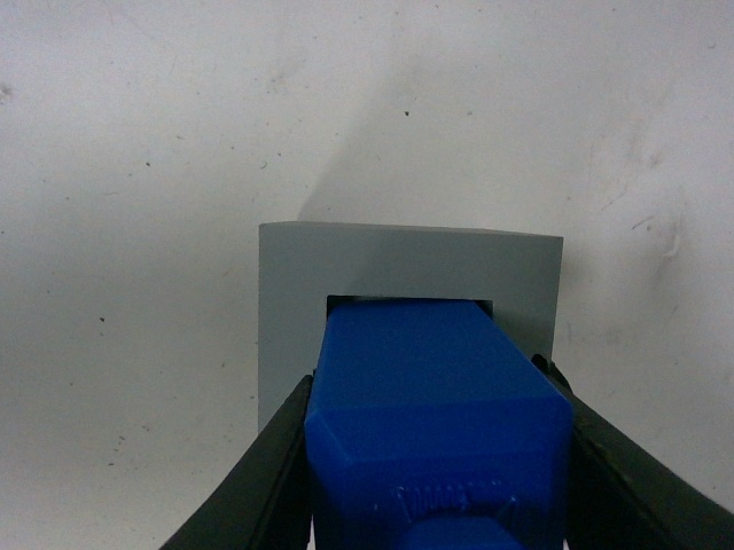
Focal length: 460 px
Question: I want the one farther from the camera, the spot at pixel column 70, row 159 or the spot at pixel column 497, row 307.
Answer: The spot at pixel column 70, row 159.

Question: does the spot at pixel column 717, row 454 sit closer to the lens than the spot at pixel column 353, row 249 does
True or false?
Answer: False.

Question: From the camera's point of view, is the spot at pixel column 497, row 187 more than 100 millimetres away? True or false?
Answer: True.

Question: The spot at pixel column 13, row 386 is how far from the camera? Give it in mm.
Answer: 207 millimetres.

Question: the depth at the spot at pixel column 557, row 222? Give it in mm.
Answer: 214 millimetres.

